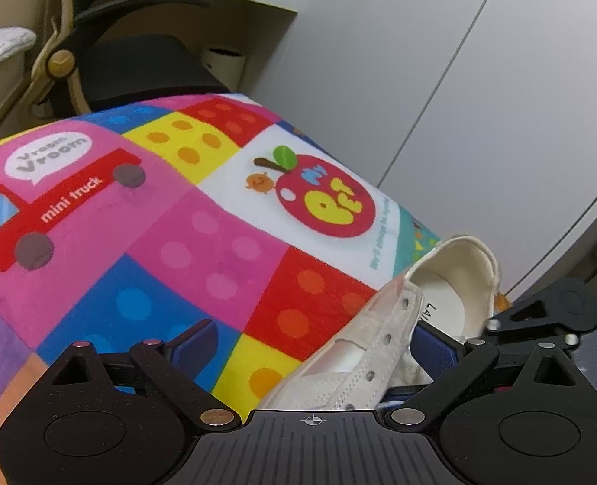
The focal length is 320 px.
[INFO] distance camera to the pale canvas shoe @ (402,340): 14.6 cm
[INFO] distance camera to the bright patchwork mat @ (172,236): 23.1 cm
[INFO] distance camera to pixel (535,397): 5.6 cm
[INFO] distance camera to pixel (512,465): 4.0 cm
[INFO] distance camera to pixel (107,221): 20.4 cm
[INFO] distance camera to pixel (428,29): 54.4 cm
